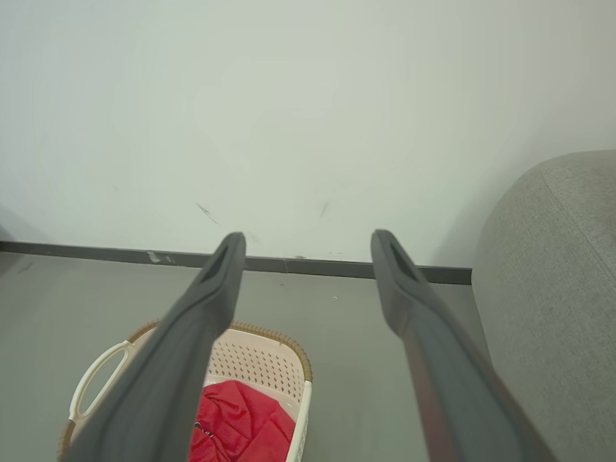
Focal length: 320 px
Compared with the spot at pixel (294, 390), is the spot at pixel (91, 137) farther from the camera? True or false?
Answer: true
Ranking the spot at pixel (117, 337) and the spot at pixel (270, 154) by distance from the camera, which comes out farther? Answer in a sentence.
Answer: The spot at pixel (117, 337) is the farther one.
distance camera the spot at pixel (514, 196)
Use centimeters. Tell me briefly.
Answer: 39.8 cm from the camera.
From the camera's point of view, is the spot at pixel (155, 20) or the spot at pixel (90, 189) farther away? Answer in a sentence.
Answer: The spot at pixel (90, 189) lies farther out.
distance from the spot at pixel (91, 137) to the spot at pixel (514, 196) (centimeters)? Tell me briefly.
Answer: Around 70.3 cm, point to point.
